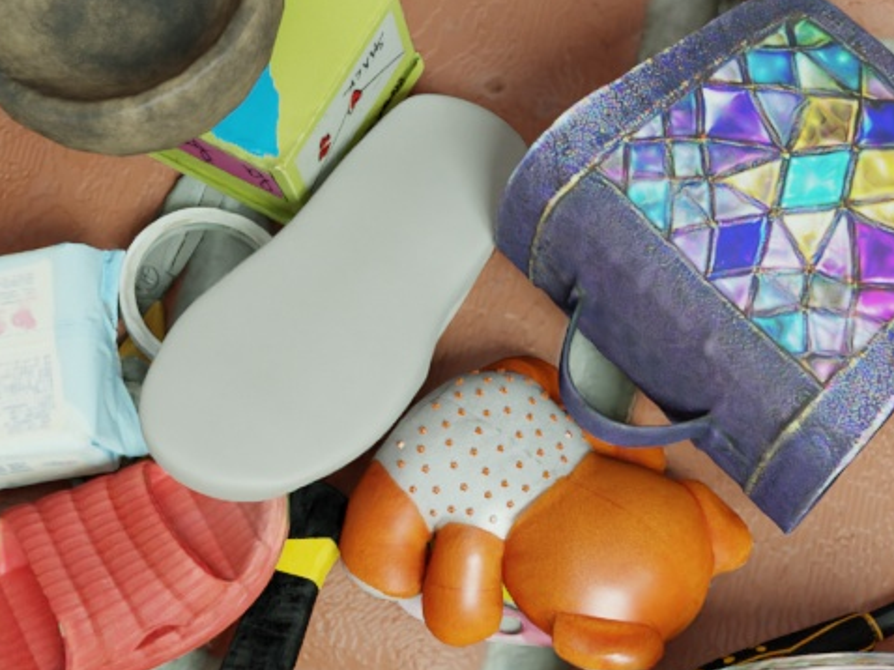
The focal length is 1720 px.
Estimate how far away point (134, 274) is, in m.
0.905
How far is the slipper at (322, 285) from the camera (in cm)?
87.1
